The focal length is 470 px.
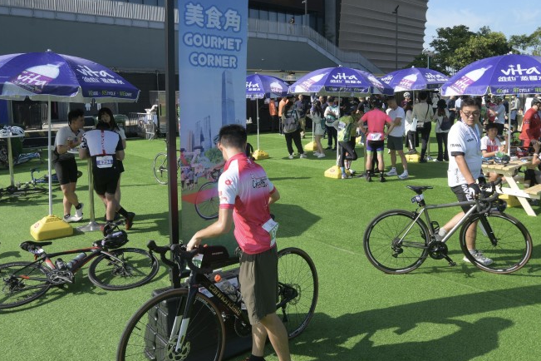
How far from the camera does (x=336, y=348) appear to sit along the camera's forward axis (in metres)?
3.83

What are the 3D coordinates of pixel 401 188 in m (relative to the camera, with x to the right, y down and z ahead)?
(2.82, 0.17, 9.87)

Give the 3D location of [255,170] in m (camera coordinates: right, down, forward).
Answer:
(-0.09, -0.07, 3.11)

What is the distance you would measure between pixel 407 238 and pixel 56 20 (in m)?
26.3

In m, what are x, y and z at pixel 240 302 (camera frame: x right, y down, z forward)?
(-0.21, 0.91, 3.70)

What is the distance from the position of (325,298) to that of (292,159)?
10.1 metres

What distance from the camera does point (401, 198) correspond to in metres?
9.00

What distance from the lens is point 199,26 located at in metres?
4.06

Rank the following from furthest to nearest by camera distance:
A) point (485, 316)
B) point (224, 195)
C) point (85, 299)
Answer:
point (85, 299) → point (485, 316) → point (224, 195)

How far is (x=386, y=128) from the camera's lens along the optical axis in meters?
10.7

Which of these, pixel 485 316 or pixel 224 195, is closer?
pixel 224 195

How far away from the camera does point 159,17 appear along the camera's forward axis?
96.6 ft

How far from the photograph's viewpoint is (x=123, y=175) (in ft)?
40.7

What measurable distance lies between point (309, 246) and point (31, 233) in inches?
155

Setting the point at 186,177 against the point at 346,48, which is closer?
the point at 186,177

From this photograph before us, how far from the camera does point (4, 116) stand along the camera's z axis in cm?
1698

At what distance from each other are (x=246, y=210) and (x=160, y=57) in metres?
28.8

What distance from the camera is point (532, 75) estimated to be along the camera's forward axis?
6930 millimetres

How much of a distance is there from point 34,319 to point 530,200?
304 inches

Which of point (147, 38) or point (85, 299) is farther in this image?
point (147, 38)

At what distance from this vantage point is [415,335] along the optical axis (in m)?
3.92

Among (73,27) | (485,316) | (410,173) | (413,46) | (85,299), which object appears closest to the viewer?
(485,316)

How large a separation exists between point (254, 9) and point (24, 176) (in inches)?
1315
